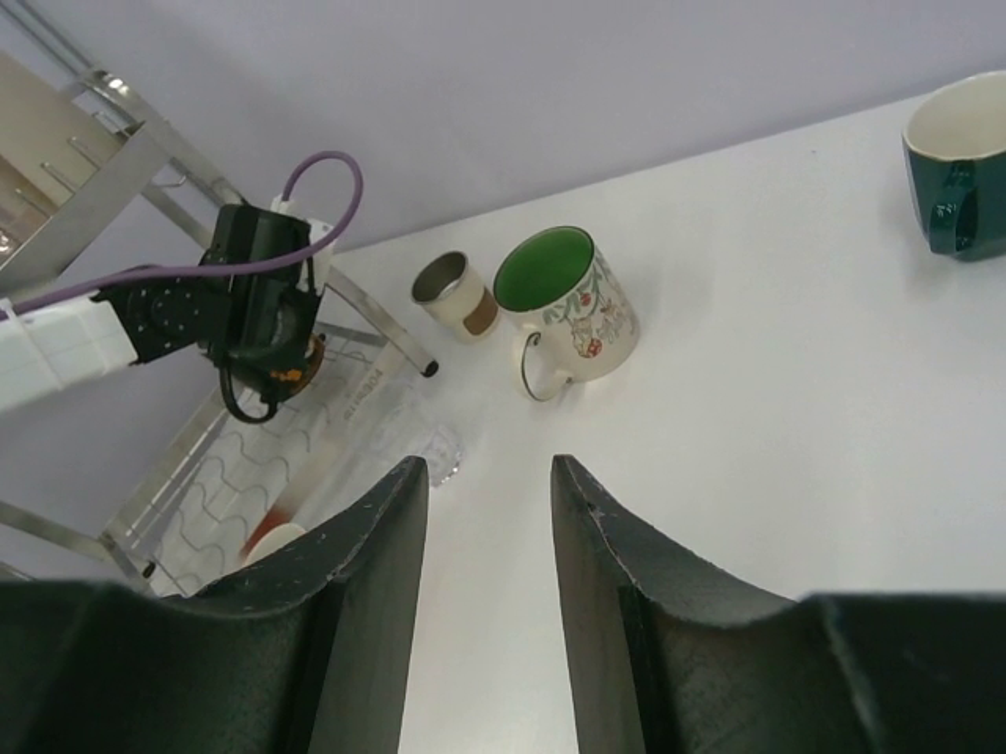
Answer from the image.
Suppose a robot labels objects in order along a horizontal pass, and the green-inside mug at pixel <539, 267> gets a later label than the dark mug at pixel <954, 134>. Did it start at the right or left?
right
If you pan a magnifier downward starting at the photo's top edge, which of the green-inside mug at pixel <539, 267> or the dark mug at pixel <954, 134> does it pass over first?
the dark mug
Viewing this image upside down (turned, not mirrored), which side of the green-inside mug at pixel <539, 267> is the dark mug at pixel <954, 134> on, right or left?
left
